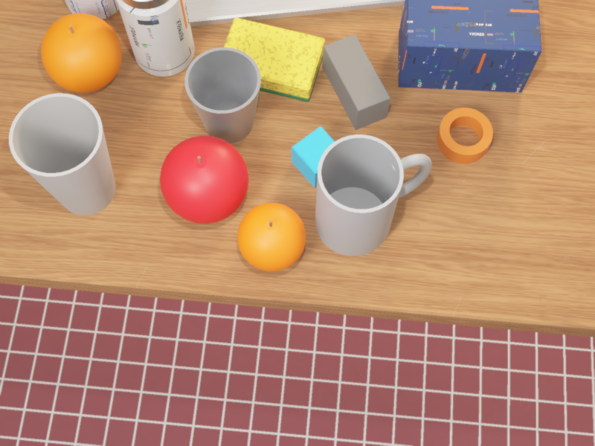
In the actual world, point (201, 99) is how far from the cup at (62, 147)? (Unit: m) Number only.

0.135

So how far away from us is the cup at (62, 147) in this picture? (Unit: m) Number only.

0.774

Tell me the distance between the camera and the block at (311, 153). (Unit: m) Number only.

0.780

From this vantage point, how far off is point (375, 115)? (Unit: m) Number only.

0.817

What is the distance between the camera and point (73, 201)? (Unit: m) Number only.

0.753

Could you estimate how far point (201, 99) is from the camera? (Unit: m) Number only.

0.802

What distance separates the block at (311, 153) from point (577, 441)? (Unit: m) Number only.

1.012

